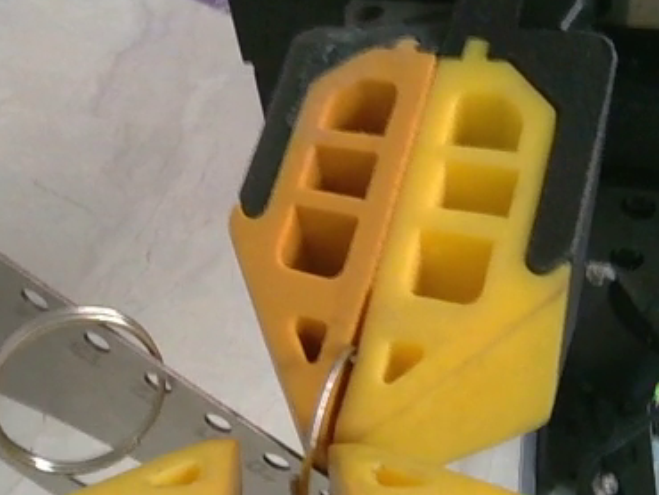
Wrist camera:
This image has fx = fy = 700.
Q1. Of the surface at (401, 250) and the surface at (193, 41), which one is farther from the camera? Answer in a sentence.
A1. The more distant is the surface at (193, 41).

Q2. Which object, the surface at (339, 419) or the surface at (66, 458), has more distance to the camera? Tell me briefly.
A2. Farther: the surface at (66, 458)

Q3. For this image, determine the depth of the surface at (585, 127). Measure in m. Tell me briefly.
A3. 0.100 m or so.

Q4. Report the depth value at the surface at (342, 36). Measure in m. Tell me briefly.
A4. Around 0.119 m.

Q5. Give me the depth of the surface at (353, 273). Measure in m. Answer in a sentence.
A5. It's 0.100 m away.

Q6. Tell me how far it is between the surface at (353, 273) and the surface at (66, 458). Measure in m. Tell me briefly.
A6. Roughly 0.267 m in a straight line.

